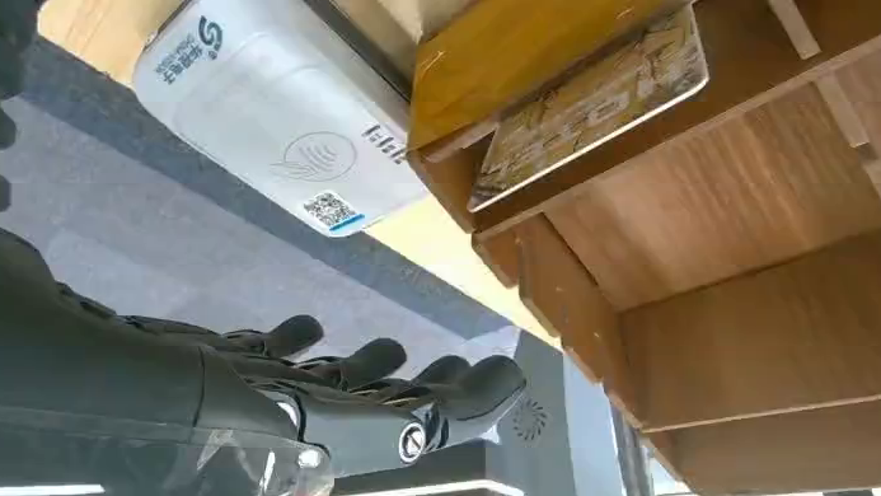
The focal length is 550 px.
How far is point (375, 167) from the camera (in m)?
0.234
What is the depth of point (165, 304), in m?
2.138
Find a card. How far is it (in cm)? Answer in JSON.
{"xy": [596, 103], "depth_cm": 11.6}
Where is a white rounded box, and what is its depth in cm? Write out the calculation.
Pixel: (279, 110)
Opposite edges: (183, 3), (402, 206)
Span in pixels = √((402 - 183)² + (206 - 3)²) = 299 px
True span ≈ 12.0 cm
Depth = focal length · true span / span in pixels = 550 · 12.0 / 299 = 22.1 cm
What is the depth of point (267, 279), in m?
1.923
